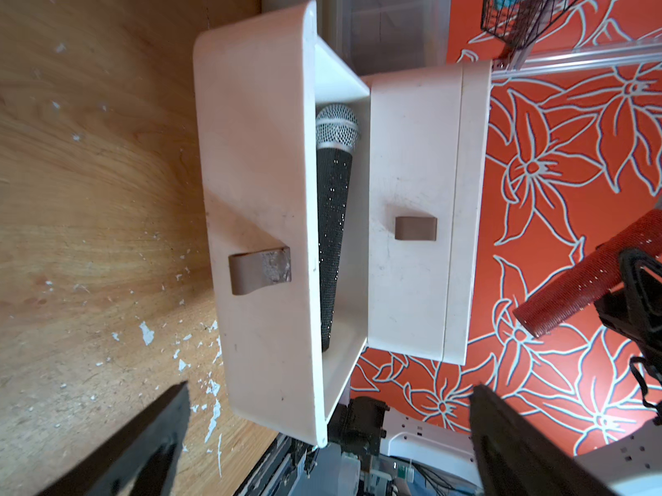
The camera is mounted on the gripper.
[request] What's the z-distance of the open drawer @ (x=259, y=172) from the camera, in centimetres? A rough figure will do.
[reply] about 16 centimetres
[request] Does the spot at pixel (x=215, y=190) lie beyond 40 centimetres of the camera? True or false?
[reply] false
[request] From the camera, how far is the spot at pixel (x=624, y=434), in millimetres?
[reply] about 677 millimetres
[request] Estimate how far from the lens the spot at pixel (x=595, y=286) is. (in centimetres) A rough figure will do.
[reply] about 33 centimetres
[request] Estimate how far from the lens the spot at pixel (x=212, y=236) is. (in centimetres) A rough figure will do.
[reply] about 19 centimetres
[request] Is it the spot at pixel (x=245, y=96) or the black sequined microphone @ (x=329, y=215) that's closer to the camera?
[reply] the spot at pixel (x=245, y=96)
